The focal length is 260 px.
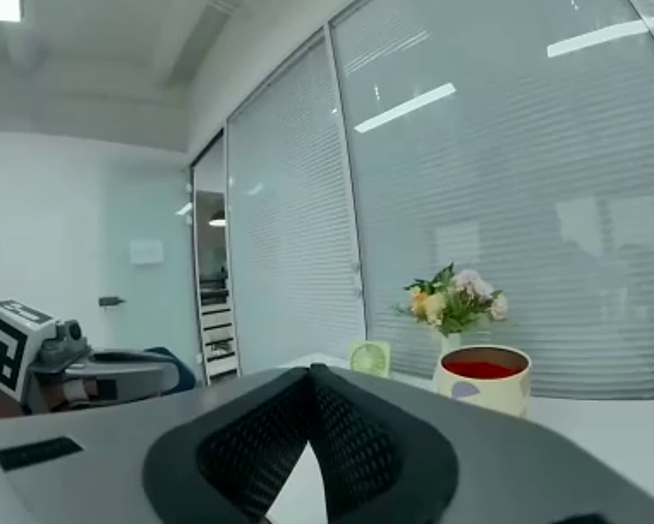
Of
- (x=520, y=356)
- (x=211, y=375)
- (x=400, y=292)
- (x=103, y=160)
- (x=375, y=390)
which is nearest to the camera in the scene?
(x=375, y=390)

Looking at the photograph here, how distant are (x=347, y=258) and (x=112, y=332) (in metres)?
2.100

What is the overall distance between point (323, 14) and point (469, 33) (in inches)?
30.83

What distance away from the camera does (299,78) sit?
45.25 inches

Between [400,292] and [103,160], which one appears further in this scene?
[103,160]

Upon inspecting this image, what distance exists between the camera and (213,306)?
2398 millimetres

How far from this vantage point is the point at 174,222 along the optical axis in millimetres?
2216

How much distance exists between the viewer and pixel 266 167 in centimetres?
136.4

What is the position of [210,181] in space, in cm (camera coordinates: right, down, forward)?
(-110.4, -75.5, 223.5)

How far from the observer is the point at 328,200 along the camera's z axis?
1051 mm

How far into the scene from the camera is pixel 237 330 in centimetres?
166.3

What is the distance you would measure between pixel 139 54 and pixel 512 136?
3267 mm

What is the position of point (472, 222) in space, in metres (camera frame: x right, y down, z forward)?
(0.414, -0.105, 0.681)

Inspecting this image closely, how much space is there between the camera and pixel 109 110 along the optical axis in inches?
70.40

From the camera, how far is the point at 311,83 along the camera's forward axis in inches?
42.91

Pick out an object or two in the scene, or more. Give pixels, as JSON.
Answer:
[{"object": "container", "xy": [484, 378]}]

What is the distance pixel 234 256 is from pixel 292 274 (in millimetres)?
620
